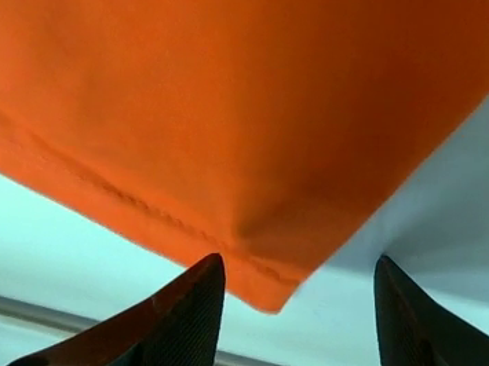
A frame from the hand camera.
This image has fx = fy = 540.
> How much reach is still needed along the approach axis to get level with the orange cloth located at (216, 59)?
0.4 inches
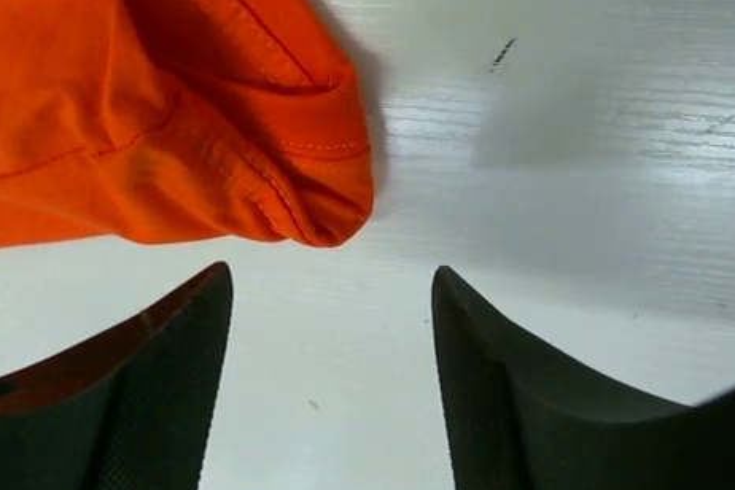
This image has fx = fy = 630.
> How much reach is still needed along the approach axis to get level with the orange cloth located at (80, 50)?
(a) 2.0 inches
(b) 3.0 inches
a
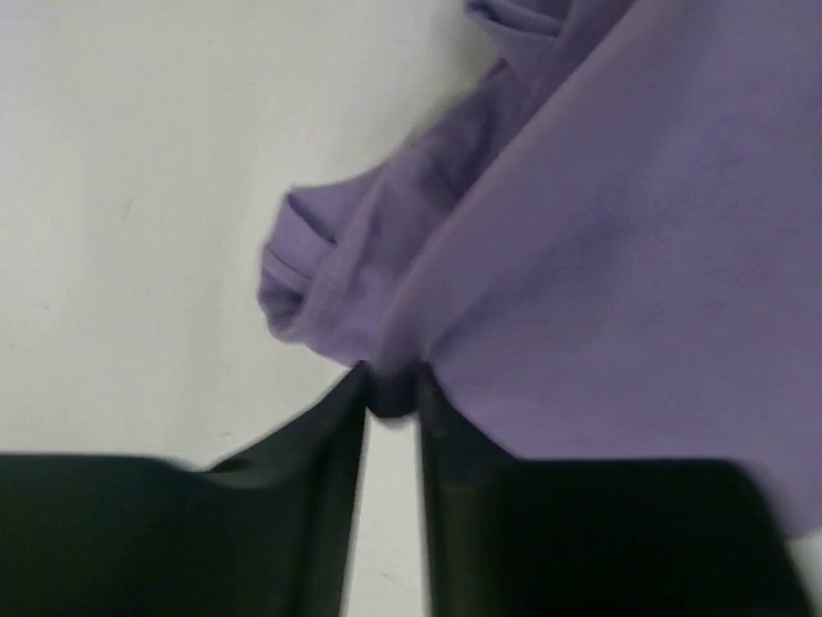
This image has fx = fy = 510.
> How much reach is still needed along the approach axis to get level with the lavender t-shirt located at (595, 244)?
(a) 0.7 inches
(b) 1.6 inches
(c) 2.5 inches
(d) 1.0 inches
b
